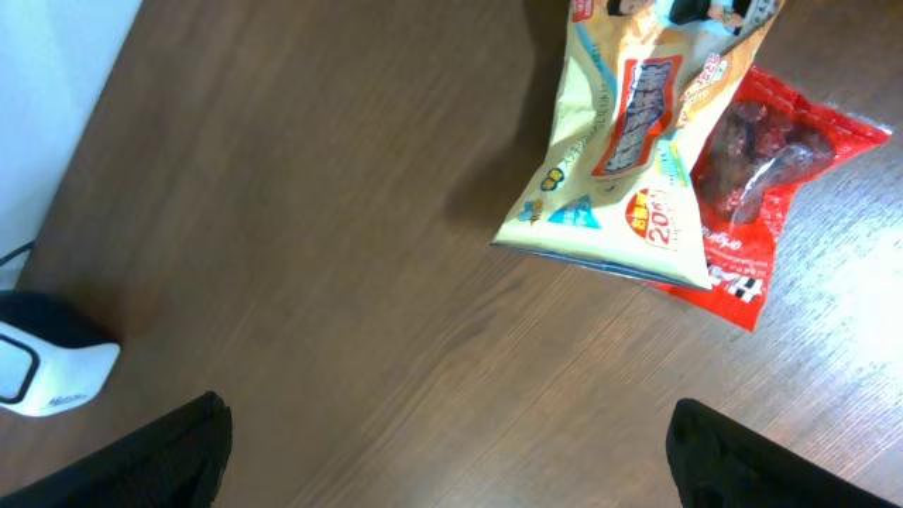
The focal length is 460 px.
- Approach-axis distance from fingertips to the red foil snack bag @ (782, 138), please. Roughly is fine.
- 0.22 m.
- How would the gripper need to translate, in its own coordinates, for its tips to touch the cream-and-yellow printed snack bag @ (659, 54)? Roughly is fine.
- 0.13 m to the right / 0.07 m up / 0.24 m forward.
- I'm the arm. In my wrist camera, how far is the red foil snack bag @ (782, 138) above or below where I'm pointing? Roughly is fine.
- 0.02 m up.
